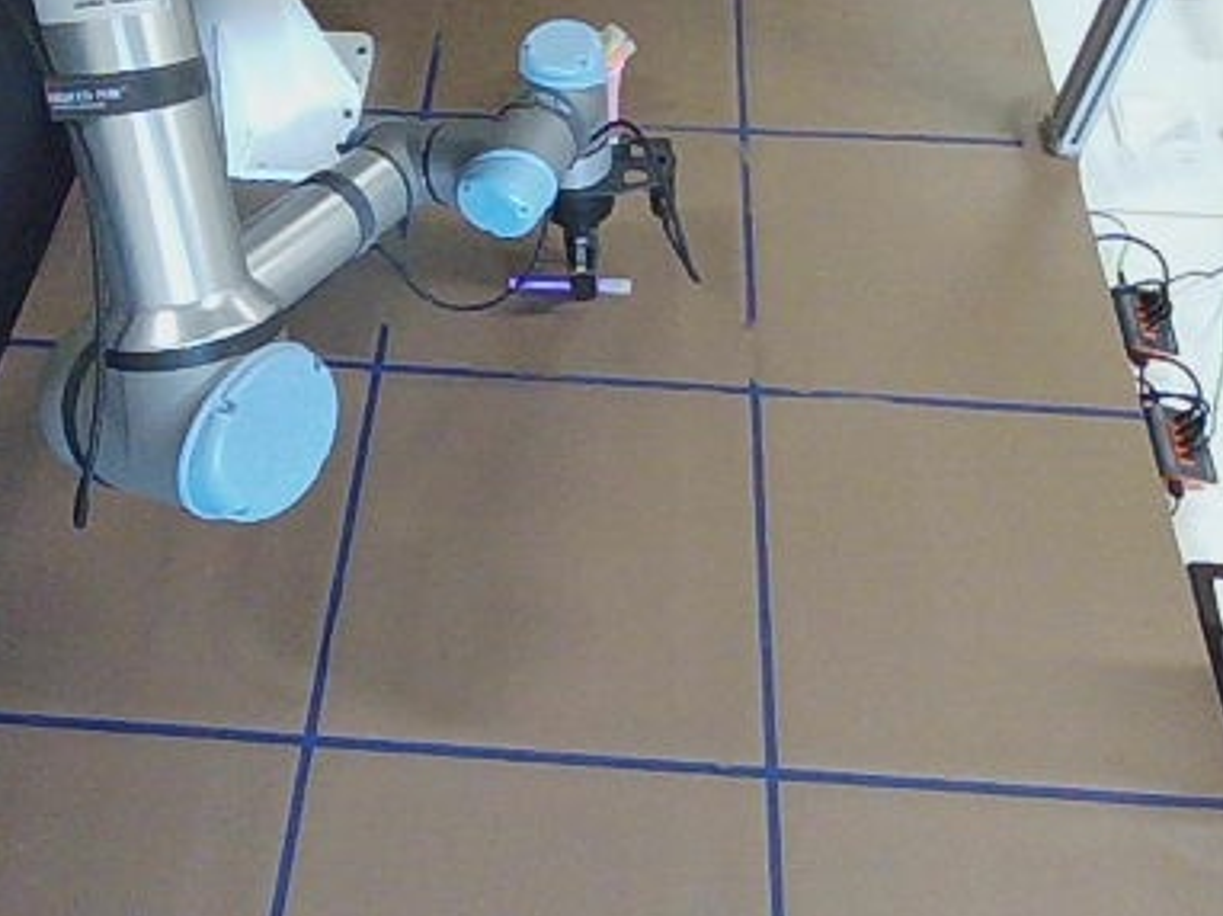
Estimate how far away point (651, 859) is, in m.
0.966
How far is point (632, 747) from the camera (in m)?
1.020
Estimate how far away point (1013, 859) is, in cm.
96.7
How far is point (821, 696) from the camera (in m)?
1.047
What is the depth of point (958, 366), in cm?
125.9
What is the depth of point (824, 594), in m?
1.104
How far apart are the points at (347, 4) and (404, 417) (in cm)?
69.8
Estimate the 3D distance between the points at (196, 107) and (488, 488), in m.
0.571
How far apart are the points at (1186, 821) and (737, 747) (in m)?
0.371
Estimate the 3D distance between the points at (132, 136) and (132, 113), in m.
0.013
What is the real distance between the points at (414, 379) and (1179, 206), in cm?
103.5
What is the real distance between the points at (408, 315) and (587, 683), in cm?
46.4
